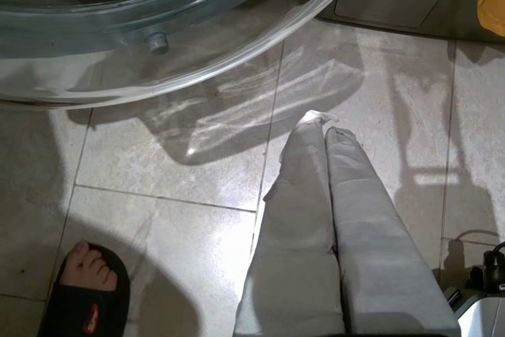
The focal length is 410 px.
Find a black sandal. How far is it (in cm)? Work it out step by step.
Pixel: (85, 317)
Opposite edges: (51, 291), (127, 313)
Size in the image = sqrt((127 - 51)^2 + (313 - 291)^2) = 79 px
True size ≈ 12.5 cm
Depth = focal length * true size / size in the image = 410 * 12.5 / 79 = 64.9 cm
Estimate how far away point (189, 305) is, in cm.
71.5
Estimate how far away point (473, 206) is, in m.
0.747
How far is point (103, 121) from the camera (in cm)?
76.9
